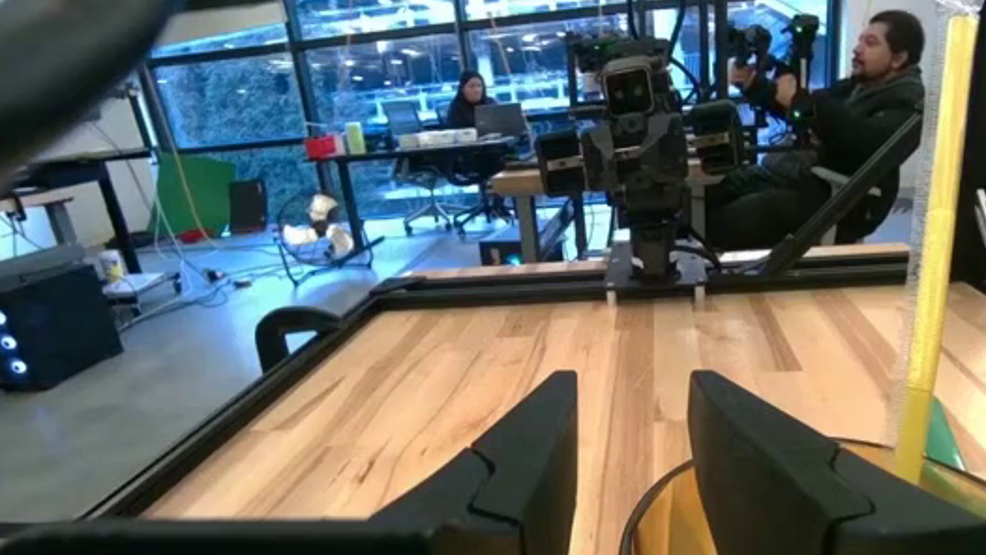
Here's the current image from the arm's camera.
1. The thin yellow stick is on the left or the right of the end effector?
Right
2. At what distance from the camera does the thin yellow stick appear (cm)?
14.5 cm
